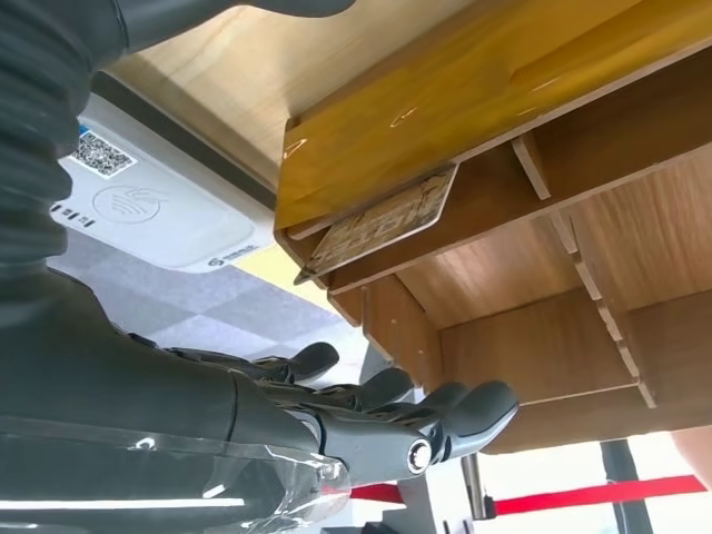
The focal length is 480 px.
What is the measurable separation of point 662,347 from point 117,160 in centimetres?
26.9

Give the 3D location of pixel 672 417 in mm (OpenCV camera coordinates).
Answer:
(146, 70, 209)

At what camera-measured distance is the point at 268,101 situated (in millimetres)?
231

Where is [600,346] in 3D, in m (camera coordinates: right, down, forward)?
(0.118, 0.038, 0.221)

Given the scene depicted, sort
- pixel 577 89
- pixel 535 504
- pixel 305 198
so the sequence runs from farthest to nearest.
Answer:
pixel 535 504 → pixel 305 198 → pixel 577 89

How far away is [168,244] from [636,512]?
357.7 cm

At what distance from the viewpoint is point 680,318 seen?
0.224m

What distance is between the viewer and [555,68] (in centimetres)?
14.3

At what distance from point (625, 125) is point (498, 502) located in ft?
5.591

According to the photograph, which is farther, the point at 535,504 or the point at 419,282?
the point at 535,504

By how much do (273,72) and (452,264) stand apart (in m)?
0.127

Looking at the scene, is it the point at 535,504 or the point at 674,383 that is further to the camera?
the point at 535,504

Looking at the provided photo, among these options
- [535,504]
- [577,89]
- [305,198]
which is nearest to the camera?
[577,89]

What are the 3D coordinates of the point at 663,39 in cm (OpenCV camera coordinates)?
(8.4, -6.2, 12.4)

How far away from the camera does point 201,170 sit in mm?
231

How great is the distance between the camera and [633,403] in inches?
8.79

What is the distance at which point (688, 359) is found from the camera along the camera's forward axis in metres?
0.214

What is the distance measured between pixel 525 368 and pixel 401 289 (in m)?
0.079

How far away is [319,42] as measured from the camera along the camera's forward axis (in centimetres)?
20.6

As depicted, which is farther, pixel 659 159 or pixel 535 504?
pixel 535 504

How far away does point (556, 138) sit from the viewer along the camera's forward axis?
169 millimetres

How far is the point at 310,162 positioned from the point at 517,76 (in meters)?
0.093

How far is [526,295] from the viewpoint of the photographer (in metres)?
0.253
